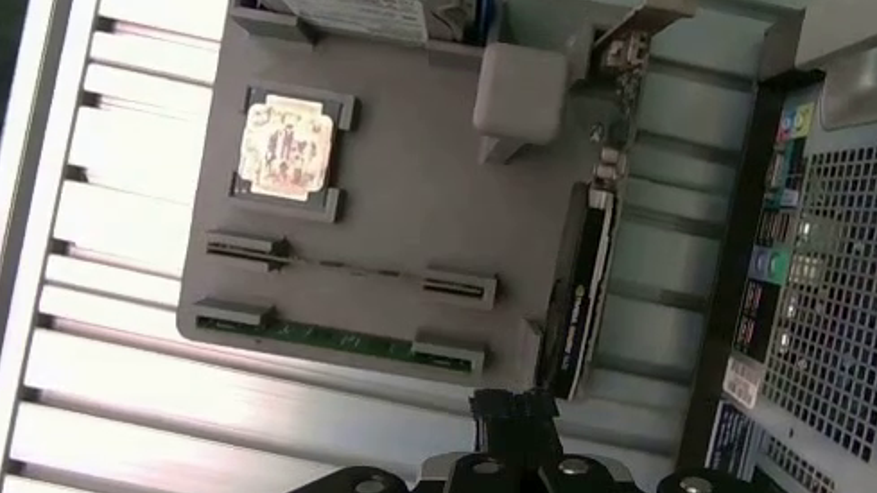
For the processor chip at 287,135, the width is 0.042 metres.
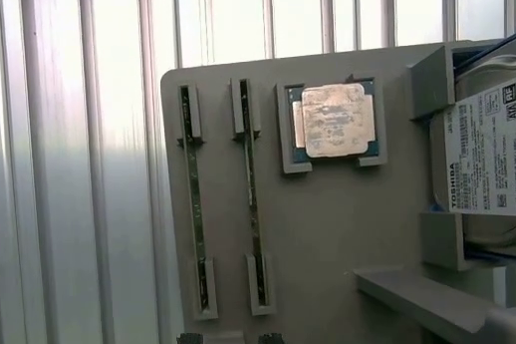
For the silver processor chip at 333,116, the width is 0.049 metres.
